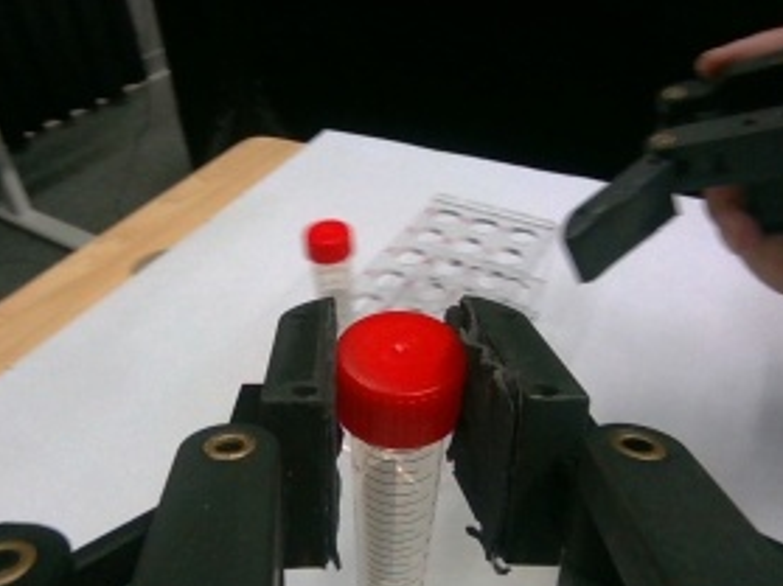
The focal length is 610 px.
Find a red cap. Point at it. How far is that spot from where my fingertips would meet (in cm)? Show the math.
Where the fingertips would meet: pixel (395, 366), depth: about 11.2 cm
Red cap: pixel (399, 354), depth: about 9.1 cm
Ahead = object depth - fingertip depth = 9.1 - 11.2 = -2.1 cm
Right of the fingertips: about -0.1 cm
Down from the fingertips: about -0.3 cm
Straight-line distance = sqrt(ahead^2 + right^2 + down^2) = sqrt((-2.1)^2 + (-0.1)^2 + (-0.3)^2) = 2.1 cm
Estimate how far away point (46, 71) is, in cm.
209.6
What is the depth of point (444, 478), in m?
0.31
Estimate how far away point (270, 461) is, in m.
0.07
